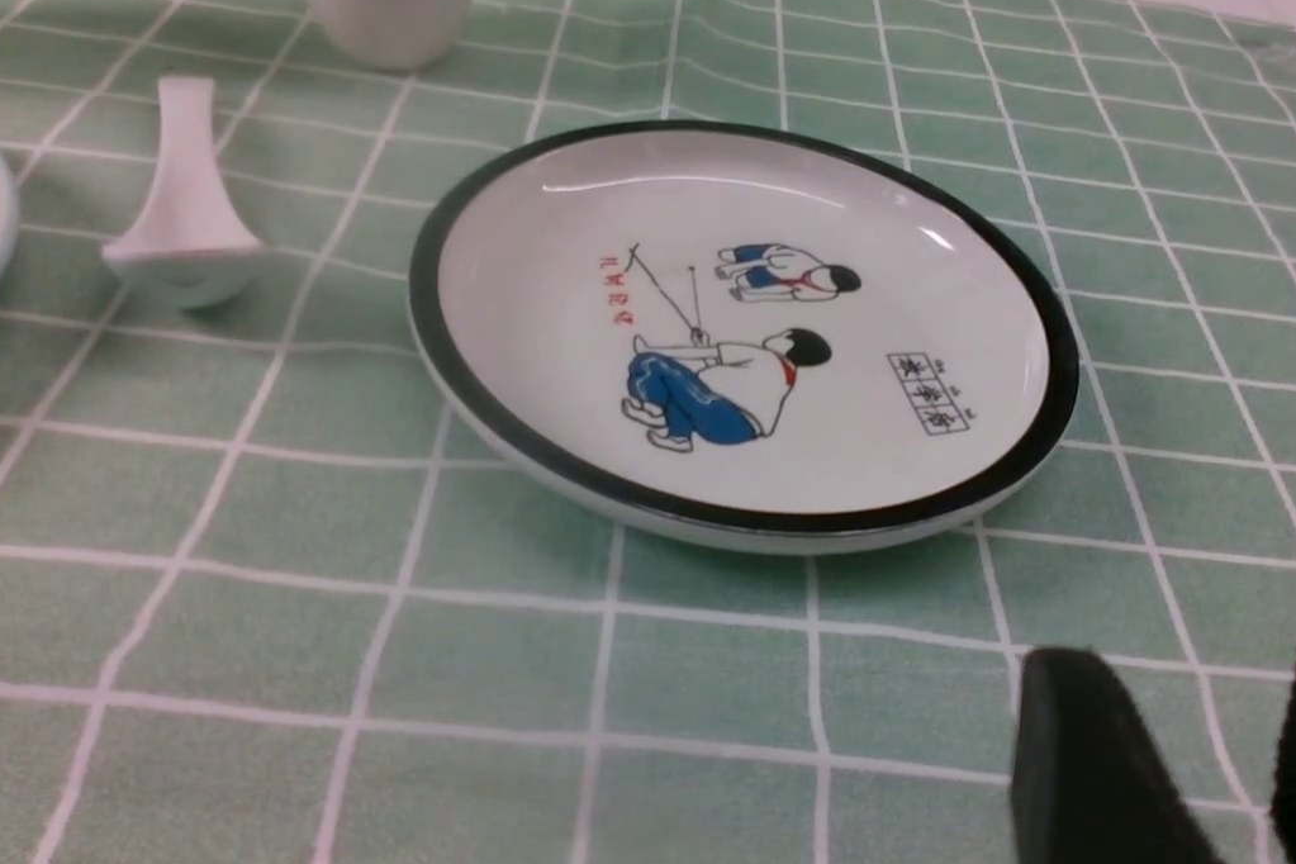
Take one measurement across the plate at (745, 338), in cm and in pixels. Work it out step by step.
Actual span ≈ 18.9 cm
Opposite edges: (410, 276), (1073, 400)
Apparent span = √((1073 − 410)² + (400 − 276)²) = 674 px
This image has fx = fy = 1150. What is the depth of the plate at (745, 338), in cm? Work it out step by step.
Depth = focal length × actual span / apparent span = 1150 × 18.9 / 674 = 32.2 cm
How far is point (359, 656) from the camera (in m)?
0.249
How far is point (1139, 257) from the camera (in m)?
0.439
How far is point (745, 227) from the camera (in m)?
0.390
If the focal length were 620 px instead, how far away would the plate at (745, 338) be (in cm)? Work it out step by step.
Depth = focal length × actual span / apparent span = 620 × 18.9 / 674 = 17.4 cm
